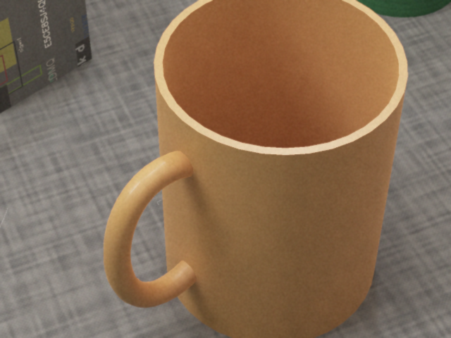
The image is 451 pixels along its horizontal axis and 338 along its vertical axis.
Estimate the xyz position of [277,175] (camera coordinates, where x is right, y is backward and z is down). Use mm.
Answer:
(17, -371, 2)

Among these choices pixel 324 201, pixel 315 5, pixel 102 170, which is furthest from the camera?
pixel 102 170

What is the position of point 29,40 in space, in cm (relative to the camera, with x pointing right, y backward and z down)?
(-9.2, -52.0, -6.1)

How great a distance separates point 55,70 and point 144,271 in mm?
128

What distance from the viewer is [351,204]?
39.5 centimetres

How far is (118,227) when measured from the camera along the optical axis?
381mm

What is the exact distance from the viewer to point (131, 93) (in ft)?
1.788

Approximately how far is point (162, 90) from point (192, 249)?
0.234ft

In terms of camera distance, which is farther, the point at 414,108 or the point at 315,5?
the point at 414,108

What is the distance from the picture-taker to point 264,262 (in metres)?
0.407

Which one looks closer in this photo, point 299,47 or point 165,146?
point 165,146

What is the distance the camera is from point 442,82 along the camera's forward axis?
55.0 cm

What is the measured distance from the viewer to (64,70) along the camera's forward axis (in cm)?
55.0

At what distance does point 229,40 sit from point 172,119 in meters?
0.068

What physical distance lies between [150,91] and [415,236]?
0.151 metres

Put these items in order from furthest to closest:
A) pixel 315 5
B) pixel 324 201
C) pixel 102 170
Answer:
1. pixel 102 170
2. pixel 315 5
3. pixel 324 201

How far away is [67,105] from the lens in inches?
21.23

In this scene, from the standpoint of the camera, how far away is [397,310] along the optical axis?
18.08 inches

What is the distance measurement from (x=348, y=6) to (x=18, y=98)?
193mm

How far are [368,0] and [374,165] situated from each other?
214 millimetres

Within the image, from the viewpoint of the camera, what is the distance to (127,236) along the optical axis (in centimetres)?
38.4

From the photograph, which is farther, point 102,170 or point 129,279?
point 102,170

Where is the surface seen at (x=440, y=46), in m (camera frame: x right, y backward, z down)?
(0.111, -0.569, -0.063)
